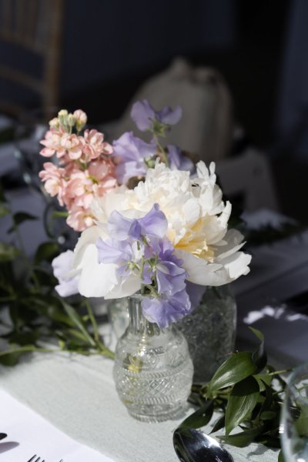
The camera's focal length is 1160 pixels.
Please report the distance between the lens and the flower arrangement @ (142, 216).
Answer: Close to 99.1 centimetres.
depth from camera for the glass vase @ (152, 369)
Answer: Around 107.1 centimetres.
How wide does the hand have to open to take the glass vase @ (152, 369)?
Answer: Around 7.3 centimetres across.
